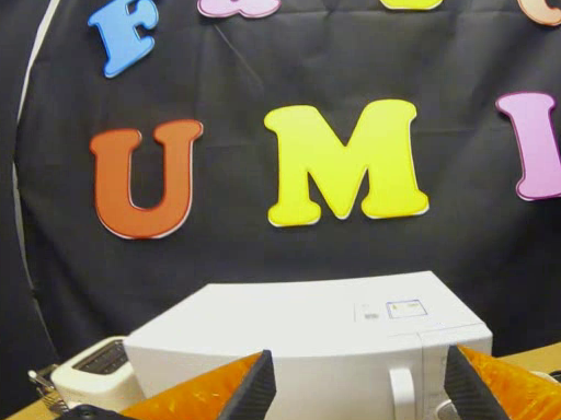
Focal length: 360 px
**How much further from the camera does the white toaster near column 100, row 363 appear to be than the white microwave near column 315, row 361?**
The depth of the white toaster near column 100, row 363 minus the depth of the white microwave near column 315, row 361 comes out to 5.5 inches.

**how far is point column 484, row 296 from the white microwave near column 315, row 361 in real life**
In the real scene, the white microwave near column 315, row 361 and point column 484, row 296 are separated by 21.4 inches, point to point.

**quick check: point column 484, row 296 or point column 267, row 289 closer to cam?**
Point column 484, row 296 and point column 267, row 289 differ in depth, and the closer of them is point column 267, row 289.

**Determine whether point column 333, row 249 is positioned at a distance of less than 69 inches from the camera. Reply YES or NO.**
YES

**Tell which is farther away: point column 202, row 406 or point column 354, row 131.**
In this photo, of point column 202, row 406 and point column 354, row 131, the more distant one is point column 354, row 131.

